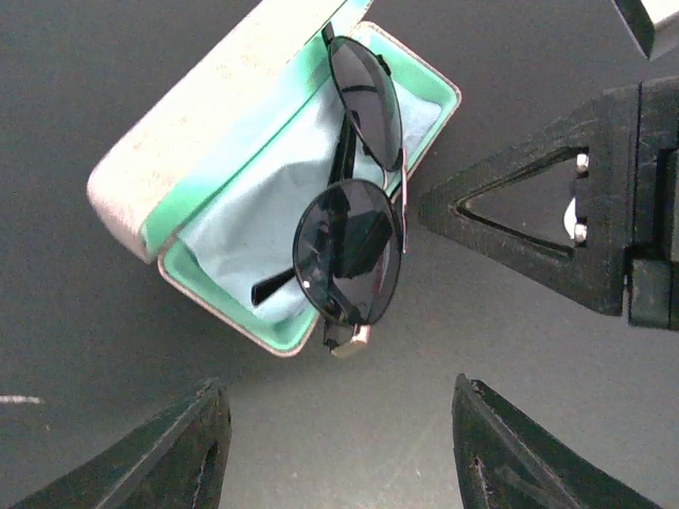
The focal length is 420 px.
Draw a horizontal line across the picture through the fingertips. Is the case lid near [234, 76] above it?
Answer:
Yes.
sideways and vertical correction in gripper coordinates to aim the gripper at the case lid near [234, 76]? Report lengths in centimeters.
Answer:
Left: 3.0 cm, then up: 6.7 cm.
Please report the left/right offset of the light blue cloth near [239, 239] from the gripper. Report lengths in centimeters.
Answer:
Left: 4.5 cm.
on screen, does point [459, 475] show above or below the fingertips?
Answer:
Below.
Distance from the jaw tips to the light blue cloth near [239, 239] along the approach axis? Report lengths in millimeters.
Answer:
92 mm.
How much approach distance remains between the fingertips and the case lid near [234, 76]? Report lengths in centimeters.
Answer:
4.9 cm.
